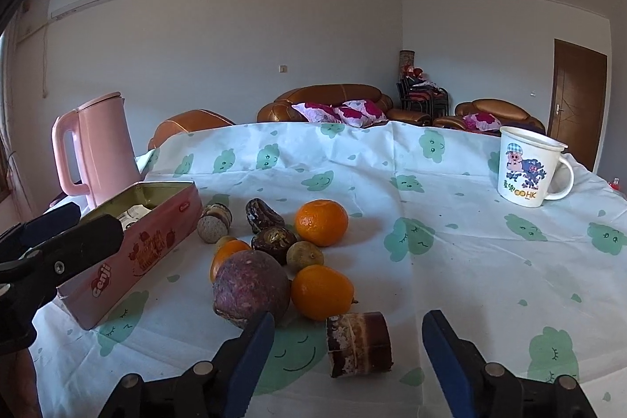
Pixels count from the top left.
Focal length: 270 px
1. Dragging a cursor across the photo from the right edge to the left edge, which would it pass first, the brown cane stub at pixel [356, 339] or the purple fruit at pixel [251, 285]?
the brown cane stub
2. Suppose I rotate this shot 90° counterclockwise to make it portrait. Will the purple fruit at pixel [251, 285] sit higher or lower in the frame than the brown cane stub?
lower
